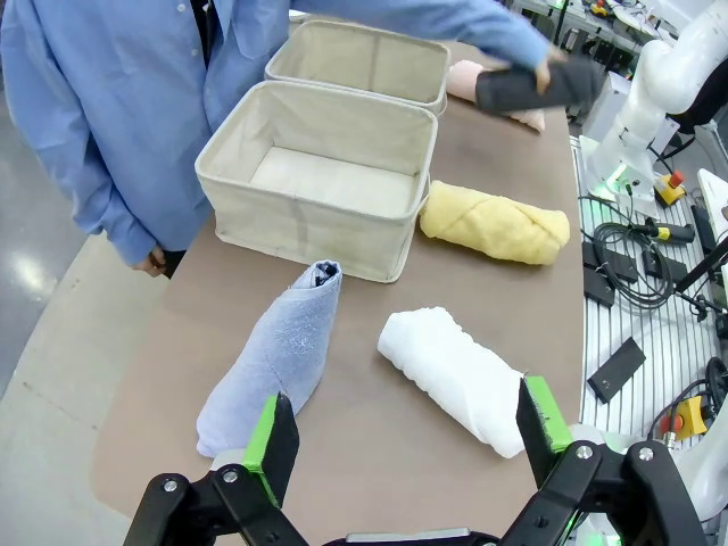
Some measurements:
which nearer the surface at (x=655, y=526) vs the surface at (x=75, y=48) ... the surface at (x=655, y=526)
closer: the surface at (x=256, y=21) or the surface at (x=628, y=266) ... the surface at (x=256, y=21)
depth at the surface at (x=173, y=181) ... 64.0 centimeters
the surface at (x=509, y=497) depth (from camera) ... 43.1 centimeters
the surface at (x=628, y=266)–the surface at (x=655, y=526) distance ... 90.1 centimeters
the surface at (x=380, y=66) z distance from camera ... 73.3 centimeters
